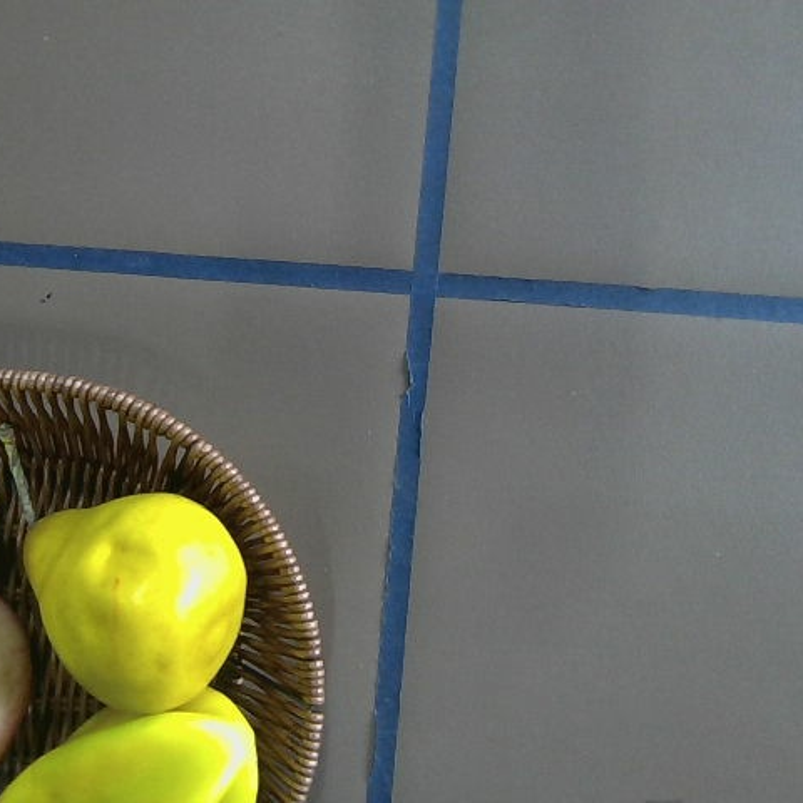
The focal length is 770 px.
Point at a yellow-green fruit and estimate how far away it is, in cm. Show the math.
Pixel: (136, 577)
Endpoints: (112, 501), (180, 704)
Size in pixels = √((180 - 112)² + (704 - 501)²) = 214 px
True size ≈ 7.2 cm
Distance from the camera = focal length · true size / size in pixels = 770 · 7.2 / 214 = 25.9 cm
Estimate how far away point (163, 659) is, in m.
0.246
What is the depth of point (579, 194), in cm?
31.5
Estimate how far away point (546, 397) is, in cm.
31.6
